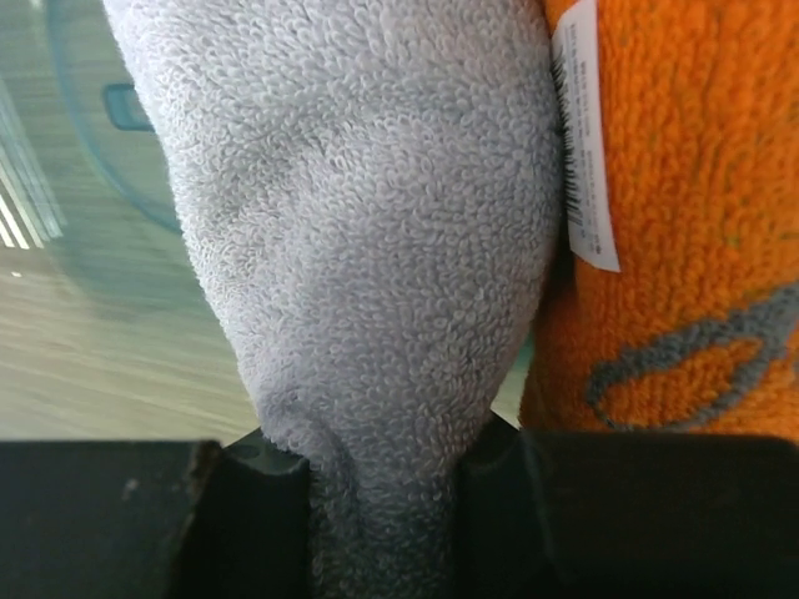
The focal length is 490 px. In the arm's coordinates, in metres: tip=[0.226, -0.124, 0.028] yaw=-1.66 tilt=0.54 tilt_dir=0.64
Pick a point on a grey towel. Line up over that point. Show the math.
Grey towel: at (362, 149)
Going straight down, the gripper lands at: (412, 329)
Error right in the image ≈ 0.016 m (measured in the arm's xy plane; from this camera angle, the point appears left of the landing spot)
Error up in the image ≈ 0.073 m
Image right, in the arm's axes = (cos(yaw), sin(yaw)) = (cos(-1.66), sin(-1.66)) = (-0.089, -0.996)
Image up, in the arm's axes = (-sin(yaw), cos(yaw)) = (0.996, -0.089)
Move = error right × image right + error up × image up = 0.016 × (-0.089, -0.996) + 0.073 × (0.996, -0.089) = (0.071, -0.022) m
New position = tip + move = (0.226, -0.124) + (0.071, -0.022) = (0.297, -0.146) m
Length of the move = √(0.071² + (-0.022)²) = 0.074 m
Lined up before the move (within 0.02 m)? 0.074 ≥ 0.02, so no
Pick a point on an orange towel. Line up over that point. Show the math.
Orange towel: at (678, 342)
Going straight down, the gripper lands at: (412, 329)
Error right in the image ≈ 0.063 m
Error up in the image ≈ 0.050 m (measured in the arm's xy plane; from this camera angle, the point appears below the landing spot)
Image right, in the arm's axes = (cos(yaw), sin(yaw)) = (cos(-1.66), sin(-1.66)) = (-0.089, -0.996)
Image up, in the arm's axes = (-sin(yaw), cos(yaw)) = (0.996, -0.089)
Move = error right × image right + error up × image up = 0.063 × (-0.089, -0.996) + 0.050 × (0.996, -0.089) = (0.044, -0.067) m
New position = tip + move = (0.226, -0.124) + (0.044, -0.067) = (0.270, -0.191) m
Length of the move = √(0.044² + (-0.067)²) = 0.080 m
Lined up before the move (within 0.02 m)? 0.080 ≥ 0.02, so no
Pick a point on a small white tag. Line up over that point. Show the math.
Small white tag: at (576, 46)
Going straight down, the gripper lands at: (412, 329)
Error right in the image ≈ 0.042 m
Error up in the image ≈ 0.086 m
Image right, in the arm's axes = (cos(yaw), sin(yaw)) = (cos(-1.66), sin(-1.66)) = (-0.089, -0.996)
Image up, in the arm's axes = (-sin(yaw), cos(yaw)) = (0.996, -0.089)
Move = error right × image right + error up × image up = 0.042 × (-0.089, -0.996) + 0.086 × (0.996, -0.089) = (0.082, -0.049) m
New position = tip + move = (0.226, -0.124) + (0.082, -0.049) = (0.308, -0.173) m
Length of the move = √(0.082² + (-0.049)²) = 0.096 m
Lined up before the move (within 0.02 m)? 0.096 ≥ 0.02, so no
